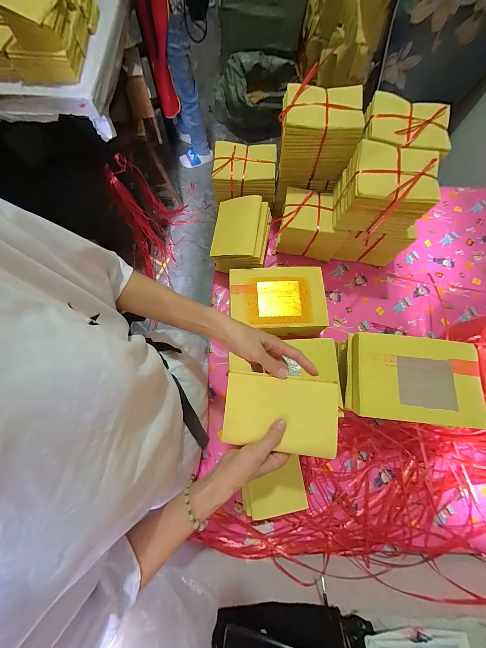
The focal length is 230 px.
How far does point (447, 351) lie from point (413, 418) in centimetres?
15.0

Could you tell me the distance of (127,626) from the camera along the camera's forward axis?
0.913 ft

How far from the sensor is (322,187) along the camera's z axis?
0.608 m

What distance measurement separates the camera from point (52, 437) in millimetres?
163

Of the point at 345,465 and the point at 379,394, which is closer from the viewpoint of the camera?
the point at 379,394

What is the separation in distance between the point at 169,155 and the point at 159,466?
1.897m

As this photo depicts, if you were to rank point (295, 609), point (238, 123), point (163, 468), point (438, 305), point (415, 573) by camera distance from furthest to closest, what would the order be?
point (238, 123) > point (438, 305) > point (415, 573) > point (295, 609) > point (163, 468)

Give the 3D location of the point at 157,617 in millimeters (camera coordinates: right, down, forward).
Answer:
(-103, 354, 283)

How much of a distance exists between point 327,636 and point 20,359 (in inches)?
20.74

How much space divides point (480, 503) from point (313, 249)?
71.6 centimetres

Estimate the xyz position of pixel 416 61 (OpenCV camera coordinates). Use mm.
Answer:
(618, -937, 837)

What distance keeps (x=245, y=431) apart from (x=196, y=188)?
1682 millimetres

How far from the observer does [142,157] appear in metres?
1.390

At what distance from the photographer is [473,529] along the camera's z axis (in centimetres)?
52.4

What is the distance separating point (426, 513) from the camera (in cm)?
52.7

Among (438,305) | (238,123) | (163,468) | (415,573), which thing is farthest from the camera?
(238,123)

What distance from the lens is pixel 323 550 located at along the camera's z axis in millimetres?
496

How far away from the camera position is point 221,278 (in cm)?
65.9

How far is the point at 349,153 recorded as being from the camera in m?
0.517

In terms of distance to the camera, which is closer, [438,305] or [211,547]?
[211,547]

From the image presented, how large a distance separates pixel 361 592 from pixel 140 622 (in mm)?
383

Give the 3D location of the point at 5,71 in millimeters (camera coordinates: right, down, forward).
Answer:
(-711, -757, 703)

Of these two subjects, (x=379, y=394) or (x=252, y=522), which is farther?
(x=252, y=522)
